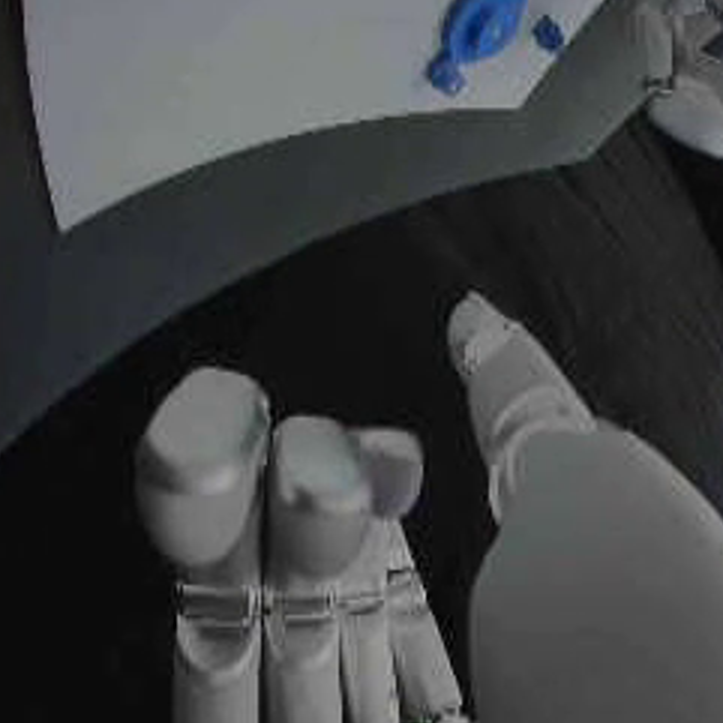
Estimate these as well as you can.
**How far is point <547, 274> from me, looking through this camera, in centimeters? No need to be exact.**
106

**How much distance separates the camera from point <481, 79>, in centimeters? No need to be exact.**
30

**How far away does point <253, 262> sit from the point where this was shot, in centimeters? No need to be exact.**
32

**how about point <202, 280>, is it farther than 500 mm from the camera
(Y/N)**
N

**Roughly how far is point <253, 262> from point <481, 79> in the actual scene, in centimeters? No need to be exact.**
21

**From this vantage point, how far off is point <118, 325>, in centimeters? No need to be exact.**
25

